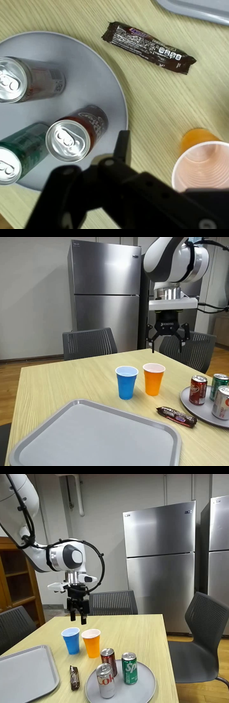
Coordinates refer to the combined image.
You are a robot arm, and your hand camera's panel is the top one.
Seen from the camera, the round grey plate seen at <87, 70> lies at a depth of 37.4 centimeters.
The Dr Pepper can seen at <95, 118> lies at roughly 32.9 centimeters from the camera.
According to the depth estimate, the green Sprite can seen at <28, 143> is 33.3 centimeters from the camera.
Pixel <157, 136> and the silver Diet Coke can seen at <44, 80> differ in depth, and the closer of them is the silver Diet Coke can seen at <44, 80>.
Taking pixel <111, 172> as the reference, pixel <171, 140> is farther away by 25.9 centimeters.
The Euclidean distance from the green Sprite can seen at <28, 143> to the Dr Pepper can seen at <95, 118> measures 9.4 centimeters.
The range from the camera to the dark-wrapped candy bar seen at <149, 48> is 32.5 centimeters.
